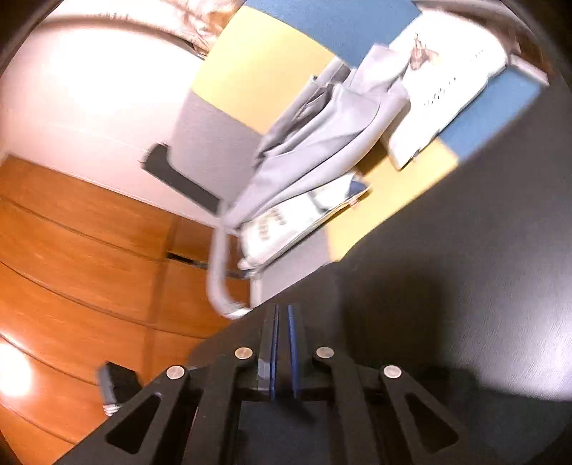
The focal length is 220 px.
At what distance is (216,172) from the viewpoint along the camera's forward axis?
0.875 meters

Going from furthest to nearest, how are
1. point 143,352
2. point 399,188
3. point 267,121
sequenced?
1. point 143,352
2. point 267,121
3. point 399,188

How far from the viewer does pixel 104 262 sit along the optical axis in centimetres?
93.1

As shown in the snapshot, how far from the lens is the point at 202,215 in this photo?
1461mm

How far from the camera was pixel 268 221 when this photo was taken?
0.679 metres

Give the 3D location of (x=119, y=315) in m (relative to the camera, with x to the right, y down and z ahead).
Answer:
(-0.830, 0.329, 0.872)

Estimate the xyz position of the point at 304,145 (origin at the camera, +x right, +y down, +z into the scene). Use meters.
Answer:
(0.060, -0.283, 0.543)

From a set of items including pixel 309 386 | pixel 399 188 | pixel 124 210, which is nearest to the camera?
pixel 309 386

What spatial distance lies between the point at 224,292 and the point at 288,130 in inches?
22.49

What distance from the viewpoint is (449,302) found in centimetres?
14.1

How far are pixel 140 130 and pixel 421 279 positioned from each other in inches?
51.55

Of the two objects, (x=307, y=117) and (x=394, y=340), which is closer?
(x=394, y=340)

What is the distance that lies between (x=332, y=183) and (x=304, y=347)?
49.1 cm

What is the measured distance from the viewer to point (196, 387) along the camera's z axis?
0.206 feet

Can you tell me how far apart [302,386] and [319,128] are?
23.43 inches

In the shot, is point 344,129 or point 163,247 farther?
point 163,247

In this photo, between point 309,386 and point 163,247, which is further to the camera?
point 163,247

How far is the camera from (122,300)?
3.014 ft

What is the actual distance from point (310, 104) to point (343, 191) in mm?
272

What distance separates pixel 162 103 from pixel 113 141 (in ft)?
1.328

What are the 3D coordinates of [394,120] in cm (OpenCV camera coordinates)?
(24.8, -28.6, 37.4)

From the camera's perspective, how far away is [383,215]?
17.11 inches

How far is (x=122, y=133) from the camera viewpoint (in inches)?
33.40
